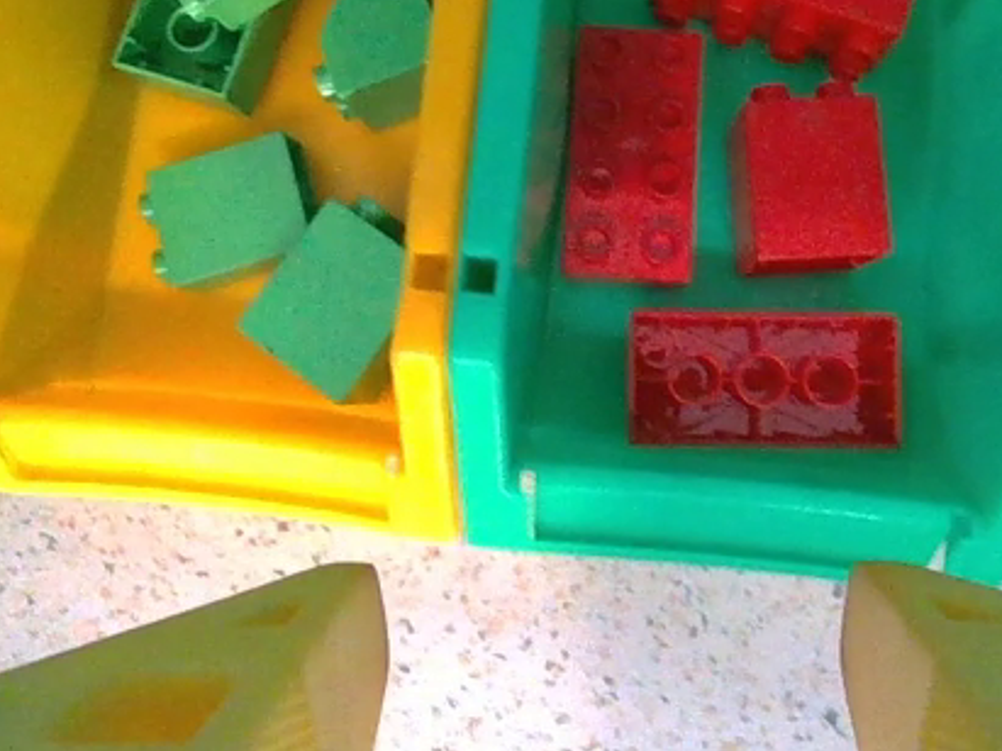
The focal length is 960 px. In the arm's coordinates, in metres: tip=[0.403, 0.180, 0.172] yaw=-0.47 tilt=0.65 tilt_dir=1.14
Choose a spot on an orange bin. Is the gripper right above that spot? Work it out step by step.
Orange bin: at (37, 396)
Where the gripper would land: (626, 517)
Gap right in the image ≈ -0.139 m
Gap up in the image ≈ 0.028 m
Image right, in the arm's axes = (cos(yaw), sin(yaw)) = (cos(-0.47), sin(-0.47)) = (0.892, -0.453)
Image up, in the arm's axes = (-sin(yaw), cos(yaw)) = (0.453, 0.892)
Move = gap right × image right + gap up × image up = -0.139 × (0.892, -0.453) + 0.028 × (0.453, 0.892) = (-0.111, 0.088) m
New position = tip + move = (0.403, 0.180) + (-0.111, 0.088) = (0.292, 0.268) m
Length of the move = √((-0.111)² + 0.088²) = 0.142 m
Lined up (within 0.02 m)? 0.142 ≥ 0.02, so no
